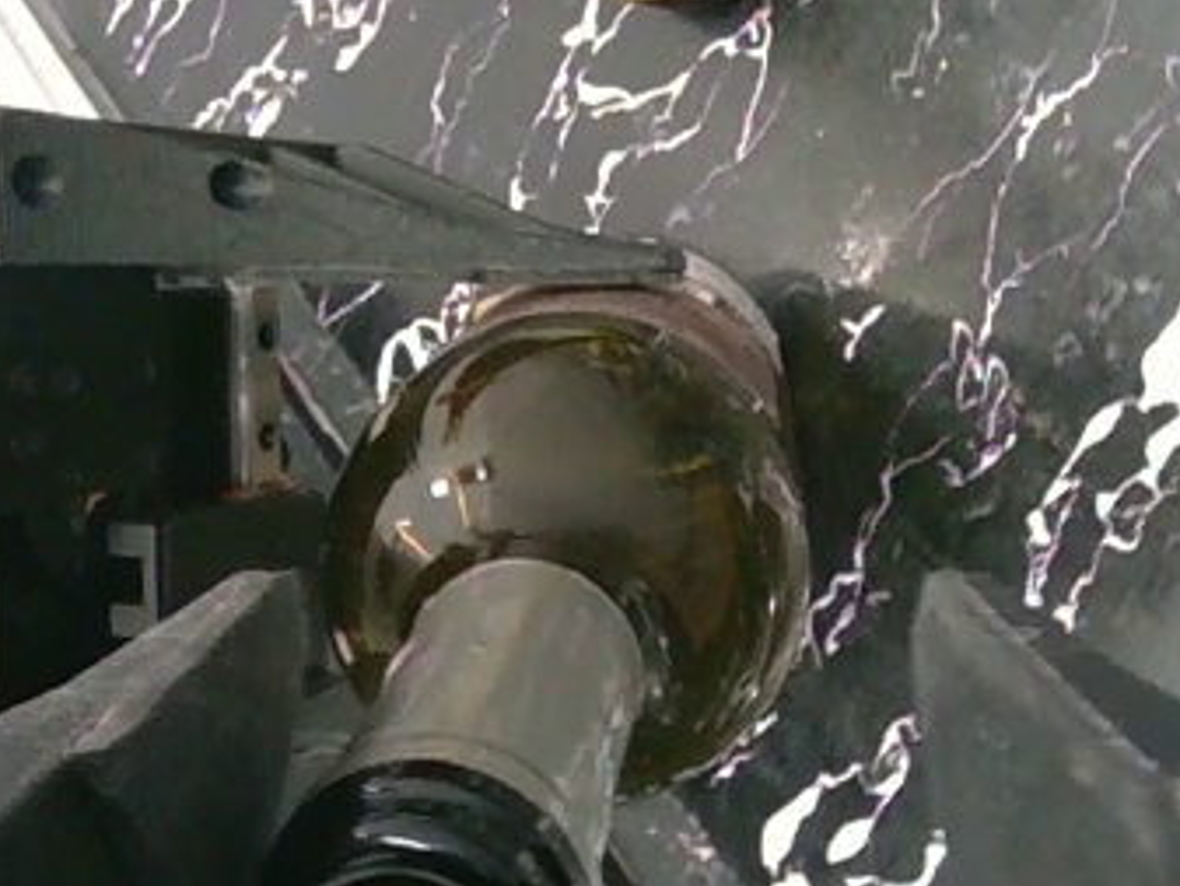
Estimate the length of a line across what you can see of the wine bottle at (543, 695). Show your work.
Physical size ≈ 5.8 cm
Edge pixels: (331, 557), (671, 779)
Size in the image = √((671 − 331)² + (779 − 557)²) = 406 px
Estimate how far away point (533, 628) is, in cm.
16.6
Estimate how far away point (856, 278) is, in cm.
38.8
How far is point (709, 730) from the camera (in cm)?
21.4
